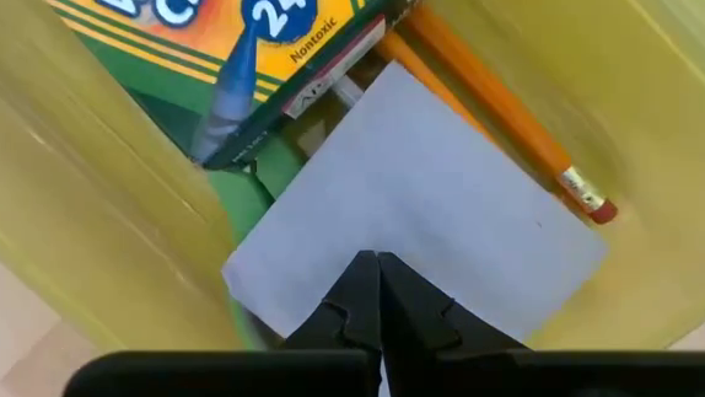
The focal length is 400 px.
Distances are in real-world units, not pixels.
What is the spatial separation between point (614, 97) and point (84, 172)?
160 mm

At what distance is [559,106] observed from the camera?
11.0 centimetres

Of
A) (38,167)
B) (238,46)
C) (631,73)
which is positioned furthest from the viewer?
(38,167)

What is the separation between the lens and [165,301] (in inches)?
5.25

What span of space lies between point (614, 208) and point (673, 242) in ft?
0.063

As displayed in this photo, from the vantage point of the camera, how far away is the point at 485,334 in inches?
2.49

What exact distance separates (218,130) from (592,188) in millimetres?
96

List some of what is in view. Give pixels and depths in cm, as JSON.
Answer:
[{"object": "purple pen", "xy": [229, 86], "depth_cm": 8.1}, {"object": "orange pencil", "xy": [516, 117], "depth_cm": 10.7}, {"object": "crayon box", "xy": [235, 31], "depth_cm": 8.0}]

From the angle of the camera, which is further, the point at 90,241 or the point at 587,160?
the point at 90,241

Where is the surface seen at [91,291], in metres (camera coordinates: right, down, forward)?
(-0.091, 0.032, 0.135)

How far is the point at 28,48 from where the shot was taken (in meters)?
0.121

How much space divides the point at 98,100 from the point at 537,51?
13.1cm

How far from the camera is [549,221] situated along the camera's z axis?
105mm

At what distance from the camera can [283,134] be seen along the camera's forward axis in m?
0.110

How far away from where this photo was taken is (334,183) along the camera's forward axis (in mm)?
107

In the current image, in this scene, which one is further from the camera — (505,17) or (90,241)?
(90,241)

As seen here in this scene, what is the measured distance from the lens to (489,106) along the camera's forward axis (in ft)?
0.357

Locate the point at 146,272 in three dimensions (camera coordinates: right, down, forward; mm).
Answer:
(-70, 25, 132)
